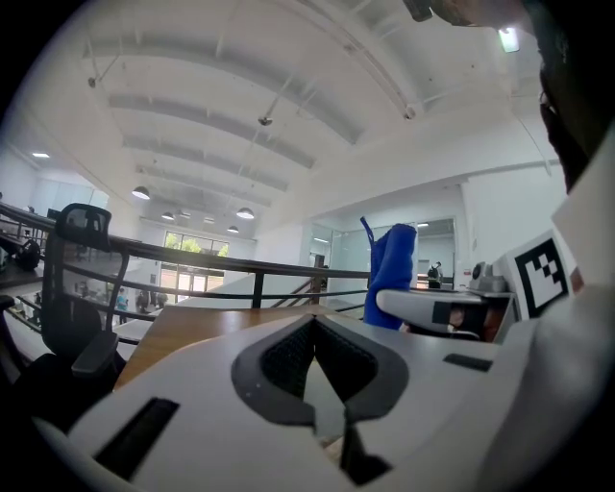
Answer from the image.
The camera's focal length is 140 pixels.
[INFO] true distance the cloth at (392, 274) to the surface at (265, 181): 4.9 meters.
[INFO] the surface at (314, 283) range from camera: 2.9 meters.
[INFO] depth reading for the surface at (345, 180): 2.6 meters.
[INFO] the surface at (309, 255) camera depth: 4.2 meters.
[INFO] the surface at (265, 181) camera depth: 4.3 meters.
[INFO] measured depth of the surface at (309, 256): 4.2 meters.
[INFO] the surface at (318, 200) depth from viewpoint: 3.3 meters.
